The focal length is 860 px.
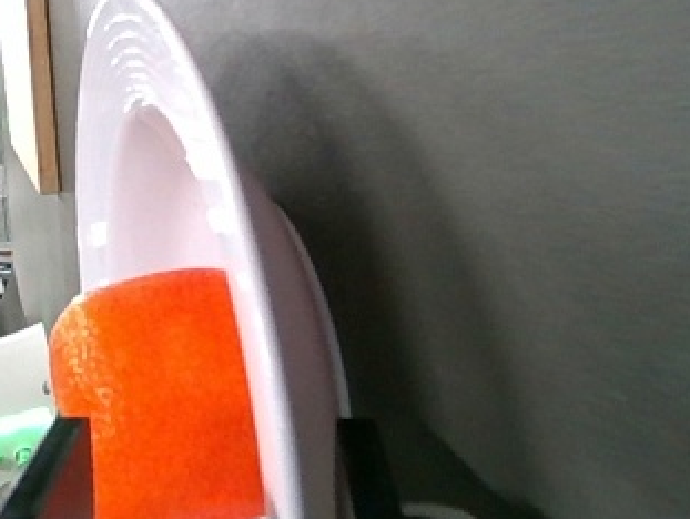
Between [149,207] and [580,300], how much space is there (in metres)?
0.176

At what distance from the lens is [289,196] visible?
0.709 ft

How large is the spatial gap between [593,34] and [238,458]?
115mm

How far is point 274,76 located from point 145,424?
0.300 ft

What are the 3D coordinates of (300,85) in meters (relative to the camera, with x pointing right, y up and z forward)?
(-0.011, 0.041, 0.200)

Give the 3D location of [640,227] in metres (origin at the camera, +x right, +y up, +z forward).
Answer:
(0.037, 0.004, 0.113)

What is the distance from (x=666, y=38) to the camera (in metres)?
0.104

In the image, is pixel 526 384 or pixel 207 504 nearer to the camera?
pixel 526 384

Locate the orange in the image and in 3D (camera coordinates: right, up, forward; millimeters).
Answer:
[167,393], at (-38, -28, 184)

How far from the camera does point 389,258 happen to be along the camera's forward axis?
17.3 cm

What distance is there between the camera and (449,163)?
0.150 metres

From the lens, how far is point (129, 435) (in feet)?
0.600

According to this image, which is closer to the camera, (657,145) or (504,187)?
(657,145)

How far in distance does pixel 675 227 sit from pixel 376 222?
7.5 centimetres

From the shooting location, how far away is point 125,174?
26.8cm

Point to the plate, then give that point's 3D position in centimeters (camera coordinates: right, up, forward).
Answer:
(176, 196), at (-5.2, 1.9, 25.9)

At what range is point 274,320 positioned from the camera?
13.0 cm

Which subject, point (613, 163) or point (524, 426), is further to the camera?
point (524, 426)

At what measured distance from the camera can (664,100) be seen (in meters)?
0.106
